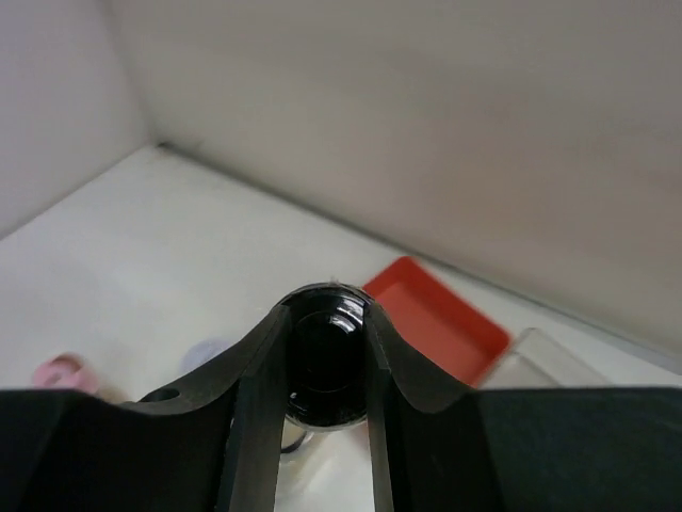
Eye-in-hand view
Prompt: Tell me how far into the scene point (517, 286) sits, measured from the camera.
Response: 63.1 centimetres

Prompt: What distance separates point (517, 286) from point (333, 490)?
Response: 38.9 centimetres

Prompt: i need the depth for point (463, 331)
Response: 56.6 centimetres

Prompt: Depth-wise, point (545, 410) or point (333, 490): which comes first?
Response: Point (545, 410)

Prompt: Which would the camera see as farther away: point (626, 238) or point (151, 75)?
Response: Point (151, 75)

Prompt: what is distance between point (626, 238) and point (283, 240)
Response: 46.0 centimetres

